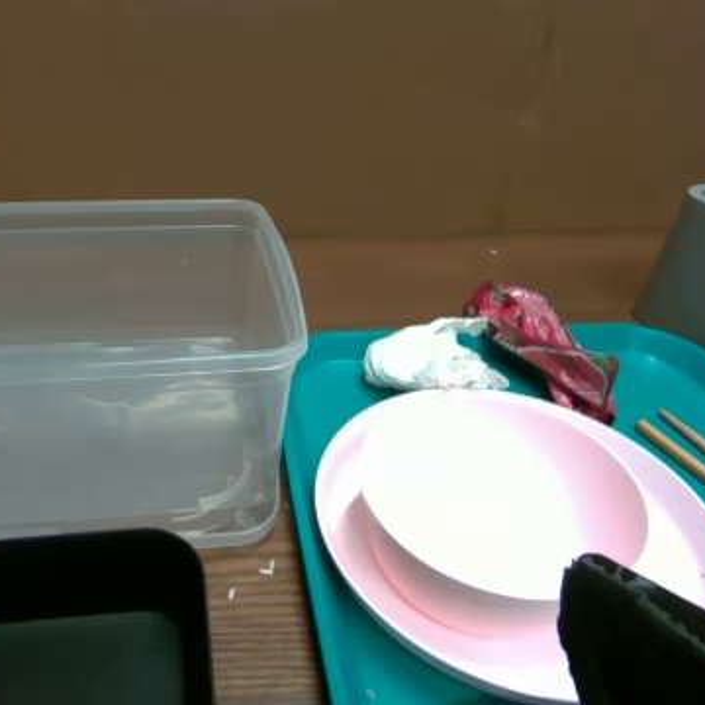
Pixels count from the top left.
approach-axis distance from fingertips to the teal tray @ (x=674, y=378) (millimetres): 307
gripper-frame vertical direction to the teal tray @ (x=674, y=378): down
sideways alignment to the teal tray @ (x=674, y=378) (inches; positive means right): 11.0
